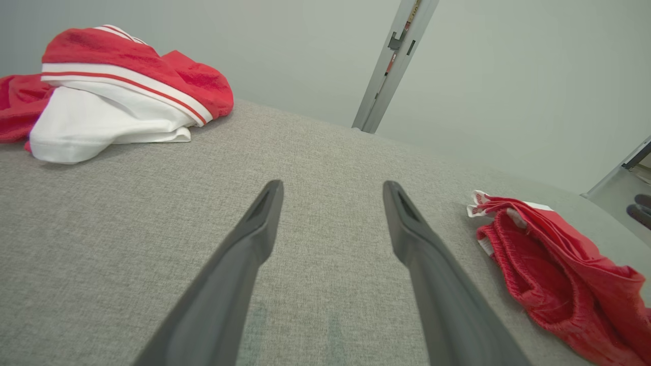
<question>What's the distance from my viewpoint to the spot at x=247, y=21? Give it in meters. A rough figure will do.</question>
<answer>0.55 m</answer>
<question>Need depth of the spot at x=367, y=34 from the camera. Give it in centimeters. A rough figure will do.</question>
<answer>58 cm</answer>
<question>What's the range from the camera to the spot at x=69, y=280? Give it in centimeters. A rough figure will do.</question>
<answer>13 cm</answer>
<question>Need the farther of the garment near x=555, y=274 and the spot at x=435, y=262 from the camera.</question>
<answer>the garment near x=555, y=274</answer>
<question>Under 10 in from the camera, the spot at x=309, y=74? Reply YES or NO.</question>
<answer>NO</answer>
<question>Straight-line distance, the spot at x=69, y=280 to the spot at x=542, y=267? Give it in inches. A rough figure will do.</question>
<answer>13 in</answer>
